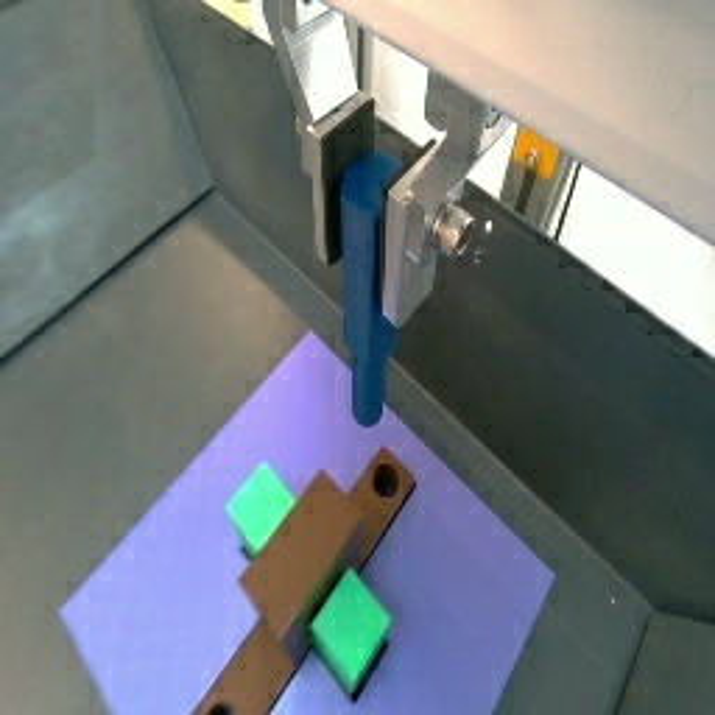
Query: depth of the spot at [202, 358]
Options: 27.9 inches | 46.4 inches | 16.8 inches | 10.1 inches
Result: 16.8 inches
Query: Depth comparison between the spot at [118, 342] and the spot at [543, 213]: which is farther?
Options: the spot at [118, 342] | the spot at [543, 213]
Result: the spot at [118, 342]
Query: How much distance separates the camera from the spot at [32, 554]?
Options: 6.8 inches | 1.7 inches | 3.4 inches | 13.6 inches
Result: 13.6 inches
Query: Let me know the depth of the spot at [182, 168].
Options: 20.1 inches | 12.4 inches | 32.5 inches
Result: 20.1 inches
